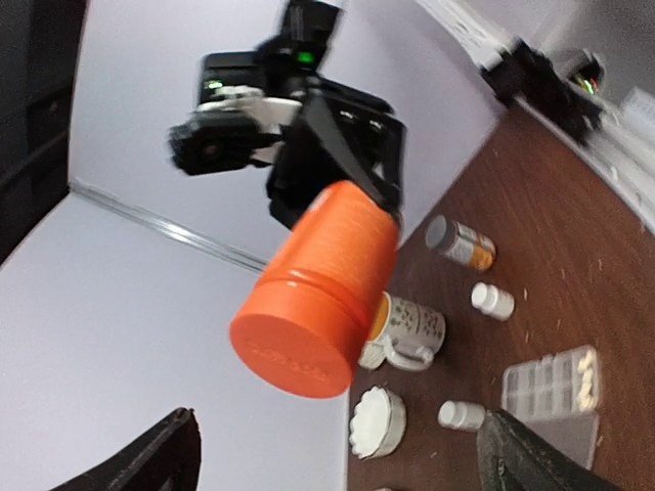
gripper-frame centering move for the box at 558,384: 24 cm right; 17 cm down
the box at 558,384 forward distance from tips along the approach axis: 16 cm
